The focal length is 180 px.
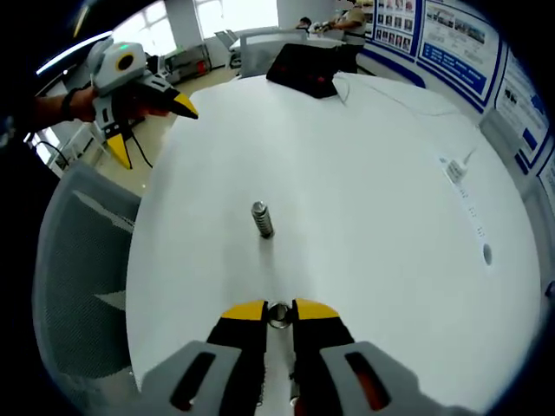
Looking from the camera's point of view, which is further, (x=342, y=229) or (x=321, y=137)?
(x=321, y=137)

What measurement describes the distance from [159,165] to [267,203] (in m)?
0.240

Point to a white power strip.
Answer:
(460, 187)

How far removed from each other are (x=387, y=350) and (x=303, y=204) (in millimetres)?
204

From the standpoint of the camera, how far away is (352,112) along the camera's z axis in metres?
0.332

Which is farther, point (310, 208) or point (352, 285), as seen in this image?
point (310, 208)

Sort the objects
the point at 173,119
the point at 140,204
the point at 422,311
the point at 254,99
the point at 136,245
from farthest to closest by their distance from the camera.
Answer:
the point at 173,119, the point at 254,99, the point at 140,204, the point at 136,245, the point at 422,311

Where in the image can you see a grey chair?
(82, 260)

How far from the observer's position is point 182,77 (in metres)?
2.803

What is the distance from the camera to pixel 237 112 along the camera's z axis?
13.97 inches

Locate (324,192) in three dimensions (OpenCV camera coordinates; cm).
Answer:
(5.7, -2.8, 23.1)

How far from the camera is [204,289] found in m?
0.180

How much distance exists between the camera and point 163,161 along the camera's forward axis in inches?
11.62

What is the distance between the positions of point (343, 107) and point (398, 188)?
23.3 cm

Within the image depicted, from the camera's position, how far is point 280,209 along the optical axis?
0.224m

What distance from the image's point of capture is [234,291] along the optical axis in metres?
0.178

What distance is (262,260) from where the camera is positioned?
194 mm

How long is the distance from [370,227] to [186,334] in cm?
25.1

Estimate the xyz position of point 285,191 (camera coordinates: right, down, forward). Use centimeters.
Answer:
(0.7, -2.9, 23.6)

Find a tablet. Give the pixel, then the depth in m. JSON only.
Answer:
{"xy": [302, 65], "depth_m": 0.365}
